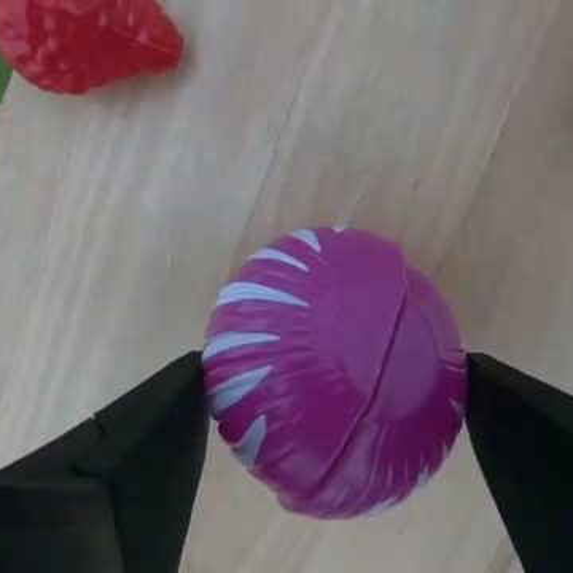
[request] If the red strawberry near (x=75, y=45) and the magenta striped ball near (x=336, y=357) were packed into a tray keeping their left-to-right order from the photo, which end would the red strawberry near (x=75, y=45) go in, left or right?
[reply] left
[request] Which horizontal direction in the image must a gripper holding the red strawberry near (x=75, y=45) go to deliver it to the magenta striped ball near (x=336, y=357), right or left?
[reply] right
